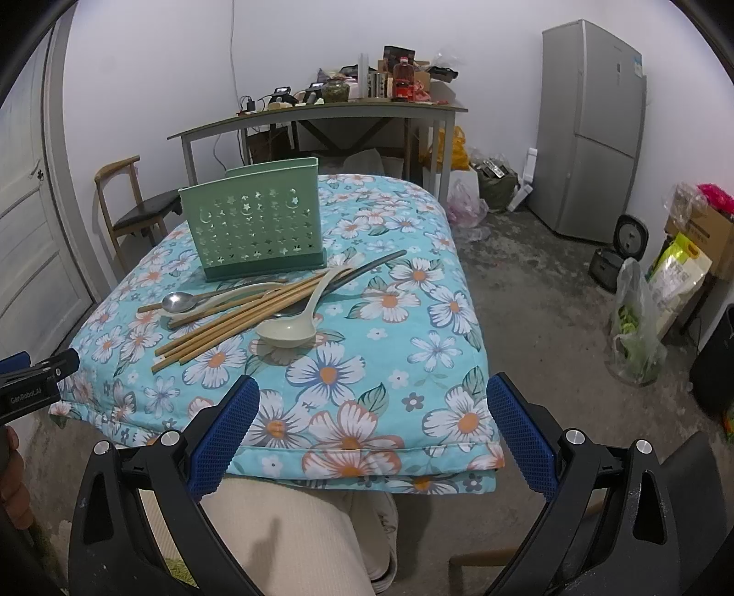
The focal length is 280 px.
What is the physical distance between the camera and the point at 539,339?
0.940 m

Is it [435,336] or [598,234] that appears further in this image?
[598,234]

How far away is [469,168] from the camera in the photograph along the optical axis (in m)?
1.742

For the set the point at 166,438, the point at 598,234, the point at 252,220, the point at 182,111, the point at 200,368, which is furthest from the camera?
the point at 598,234

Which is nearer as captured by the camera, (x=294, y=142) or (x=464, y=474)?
(x=464, y=474)

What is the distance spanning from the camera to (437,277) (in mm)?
348

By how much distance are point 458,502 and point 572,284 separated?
122.4cm

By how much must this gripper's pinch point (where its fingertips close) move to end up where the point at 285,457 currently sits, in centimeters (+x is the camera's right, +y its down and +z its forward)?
(-7.4, 9.0, 6.6)

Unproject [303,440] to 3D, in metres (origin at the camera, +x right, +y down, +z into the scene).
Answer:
(-0.058, 0.112, 0.202)

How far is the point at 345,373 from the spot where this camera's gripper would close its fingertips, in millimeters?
121

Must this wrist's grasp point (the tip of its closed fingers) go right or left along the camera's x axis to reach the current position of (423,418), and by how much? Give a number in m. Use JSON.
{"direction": "right", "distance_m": 0.038}

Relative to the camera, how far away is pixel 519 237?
160.6 cm

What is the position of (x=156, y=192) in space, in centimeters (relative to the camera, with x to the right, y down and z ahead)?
(-134.5, -66.7, 125.2)

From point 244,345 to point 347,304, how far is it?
121mm

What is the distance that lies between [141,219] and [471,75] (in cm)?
231.8

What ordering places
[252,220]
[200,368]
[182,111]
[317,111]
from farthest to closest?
[182,111] > [317,111] > [252,220] > [200,368]

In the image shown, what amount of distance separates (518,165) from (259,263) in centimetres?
233.3

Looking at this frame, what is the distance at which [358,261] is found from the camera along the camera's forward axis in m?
0.383

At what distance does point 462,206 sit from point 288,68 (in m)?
1.788

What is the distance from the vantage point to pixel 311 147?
1880 mm

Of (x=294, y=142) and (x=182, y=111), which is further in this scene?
(x=294, y=142)

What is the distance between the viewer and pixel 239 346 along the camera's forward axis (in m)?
0.262

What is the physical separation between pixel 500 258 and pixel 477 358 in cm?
129.4

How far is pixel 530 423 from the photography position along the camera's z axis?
72mm

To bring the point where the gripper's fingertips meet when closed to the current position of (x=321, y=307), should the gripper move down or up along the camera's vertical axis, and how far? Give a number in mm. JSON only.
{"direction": "up", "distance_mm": 29}

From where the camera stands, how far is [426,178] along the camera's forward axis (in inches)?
64.95

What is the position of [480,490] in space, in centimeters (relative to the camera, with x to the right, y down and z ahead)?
(9.1, 16.4, 19.2)
